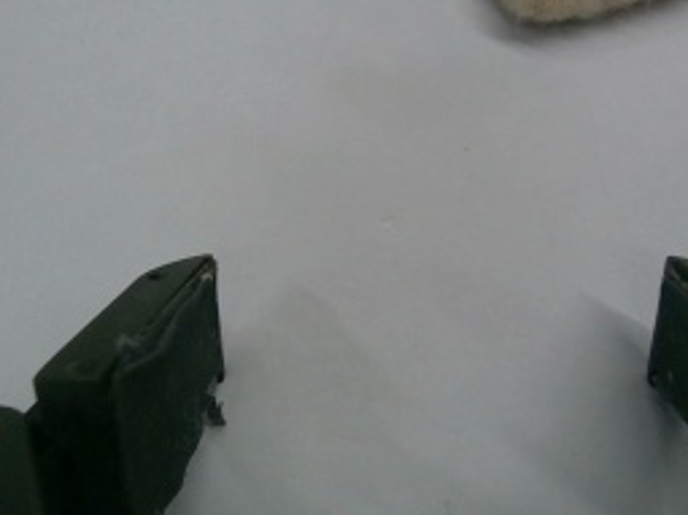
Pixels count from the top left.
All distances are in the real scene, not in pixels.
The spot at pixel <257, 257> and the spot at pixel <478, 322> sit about four centimetres from each other.
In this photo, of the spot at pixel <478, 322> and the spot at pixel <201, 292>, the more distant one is the spot at pixel <478, 322>.
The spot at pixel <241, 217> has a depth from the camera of twelve centimetres.
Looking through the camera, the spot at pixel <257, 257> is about twelve centimetres away.
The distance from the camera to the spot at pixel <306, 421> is ten centimetres.
